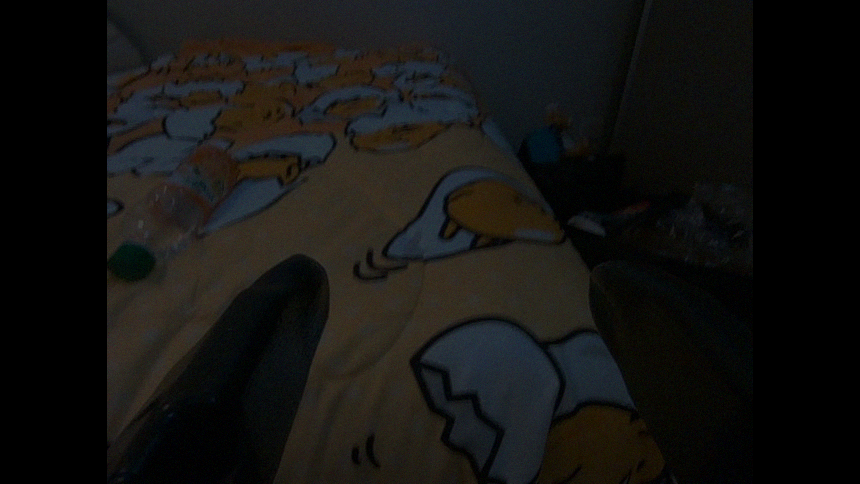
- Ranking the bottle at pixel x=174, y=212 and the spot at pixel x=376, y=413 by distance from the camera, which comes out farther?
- The bottle at pixel x=174, y=212
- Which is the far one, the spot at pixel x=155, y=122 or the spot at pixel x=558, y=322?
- The spot at pixel x=155, y=122
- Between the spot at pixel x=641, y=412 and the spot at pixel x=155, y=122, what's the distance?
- 820 millimeters
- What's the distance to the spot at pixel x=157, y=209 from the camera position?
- 391 millimeters
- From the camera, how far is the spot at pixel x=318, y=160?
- 515 millimeters
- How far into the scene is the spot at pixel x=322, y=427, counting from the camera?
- 258 millimeters
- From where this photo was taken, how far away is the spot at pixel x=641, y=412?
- 85 millimeters
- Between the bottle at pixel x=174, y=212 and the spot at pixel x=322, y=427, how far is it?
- 263 millimeters
